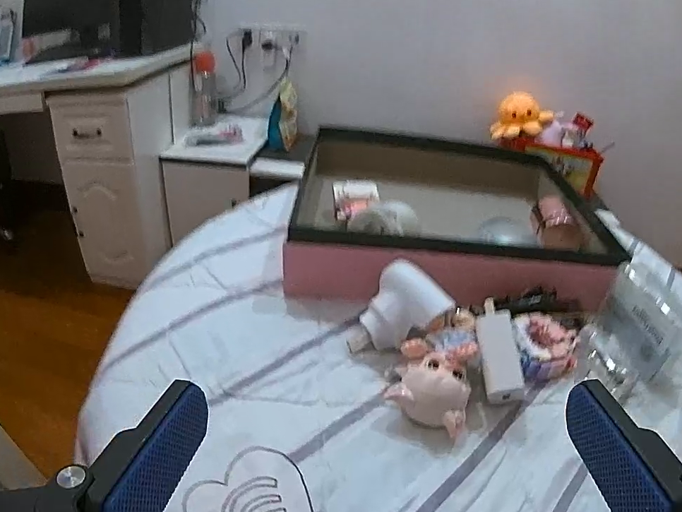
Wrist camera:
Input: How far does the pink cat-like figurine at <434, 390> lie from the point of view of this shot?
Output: The pink cat-like figurine at <434, 390> lies at roughly 23.0 cm from the camera.
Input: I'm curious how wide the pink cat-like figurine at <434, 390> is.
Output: For the pink cat-like figurine at <434, 390>, the width is 4.0 cm.
